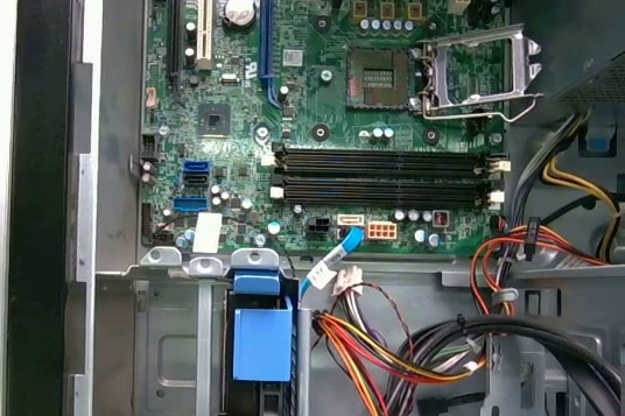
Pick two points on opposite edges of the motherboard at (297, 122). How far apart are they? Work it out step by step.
Actual size ≈ 24.4 cm
Edges: (143, 122), (504, 124)
Size in pixels = sqrt((504 - 143)^2 + (124 - 122)^2) = 361 px
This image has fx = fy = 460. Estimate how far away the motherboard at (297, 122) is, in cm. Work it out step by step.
Depth = focal length * actual size / size in pixels = 460 * 24.4 / 361 = 31.1 cm
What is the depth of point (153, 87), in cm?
30.6
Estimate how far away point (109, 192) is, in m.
0.25
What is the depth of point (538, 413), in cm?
26.5
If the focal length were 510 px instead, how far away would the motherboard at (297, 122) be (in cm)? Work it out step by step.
Depth = focal length * actual size / size in pixels = 510 * 24.4 / 361 = 34.5 cm
